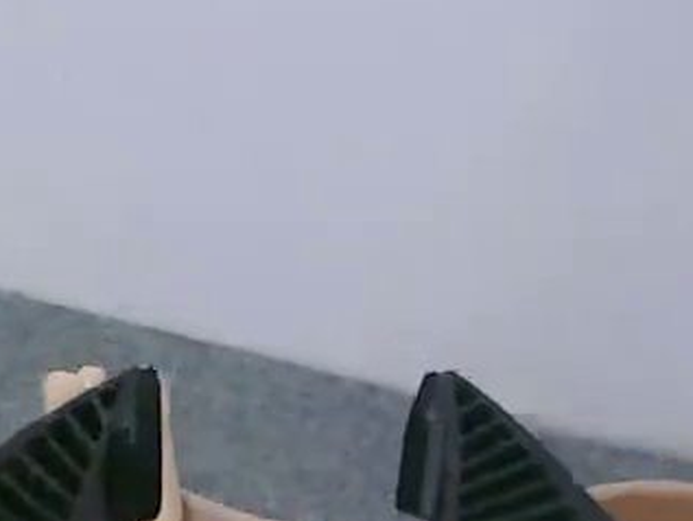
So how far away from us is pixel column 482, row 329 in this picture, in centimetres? 44.4
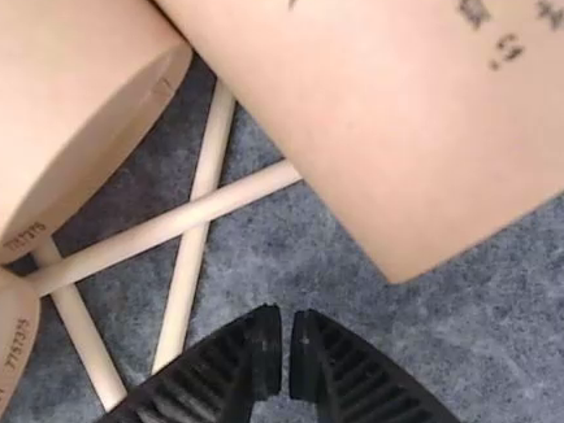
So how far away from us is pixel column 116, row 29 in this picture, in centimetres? 9.2
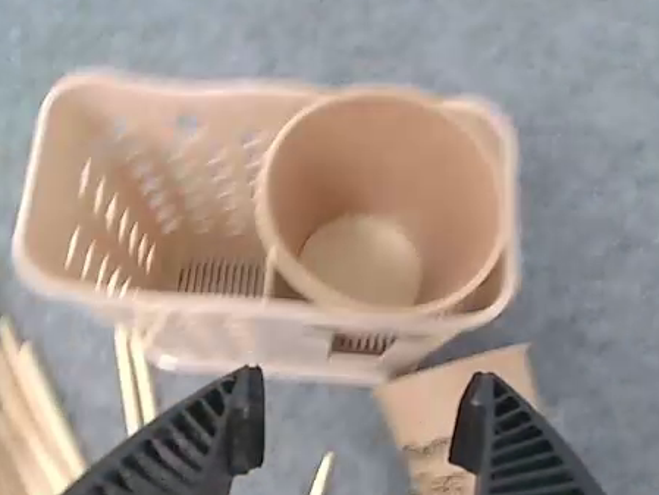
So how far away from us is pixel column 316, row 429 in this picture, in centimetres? 33.1
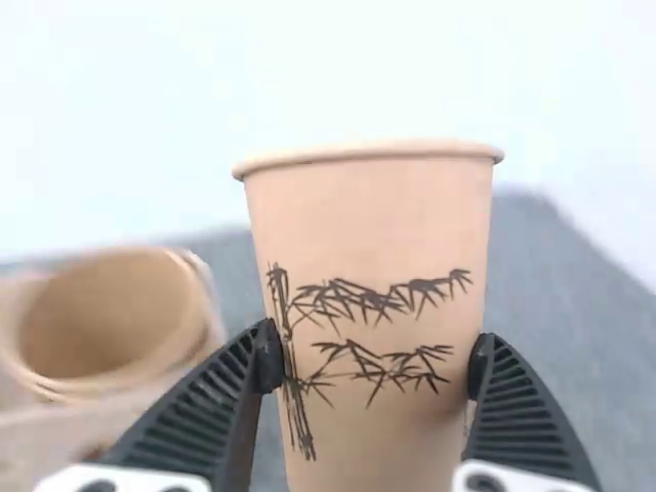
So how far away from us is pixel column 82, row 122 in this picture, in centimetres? 39.7
